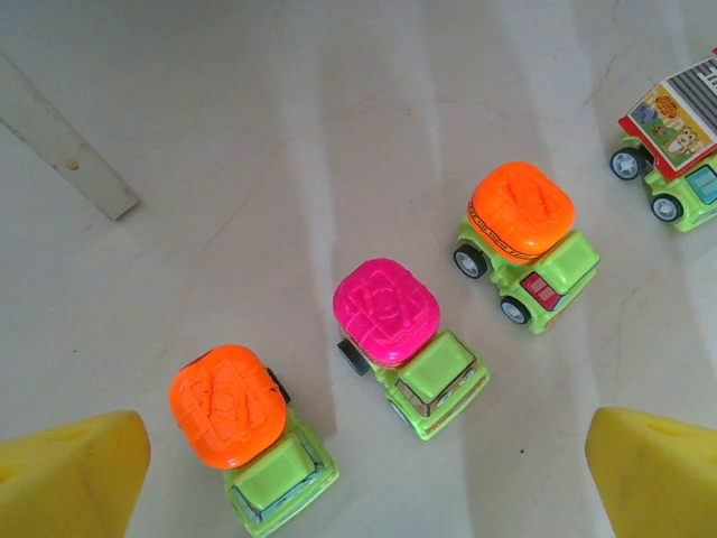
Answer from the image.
gripper tip distance to the white bar at (67, 146) (cm): 11.5
the picture roof at (677, 135) left-right offset from the gripper axis (cm; use signs: + is right): 10.9
Cam view up-or-down from the tool axis for the picture roof at (677, 135): up
